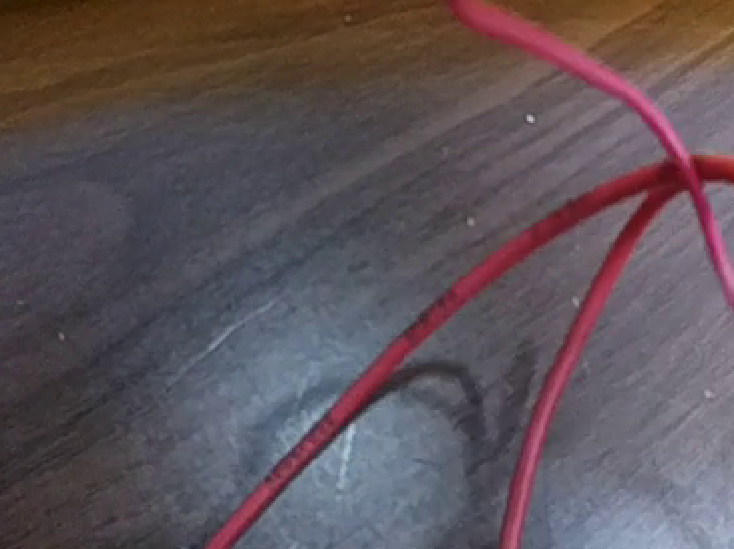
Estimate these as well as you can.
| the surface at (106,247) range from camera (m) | 0.124 |
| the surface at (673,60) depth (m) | 0.181 |
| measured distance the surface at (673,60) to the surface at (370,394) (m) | 0.140 |
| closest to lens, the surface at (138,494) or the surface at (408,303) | surface at (138,494) |
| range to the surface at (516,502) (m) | 0.117 |
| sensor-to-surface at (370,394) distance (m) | 0.122 |
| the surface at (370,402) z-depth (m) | 0.121 |
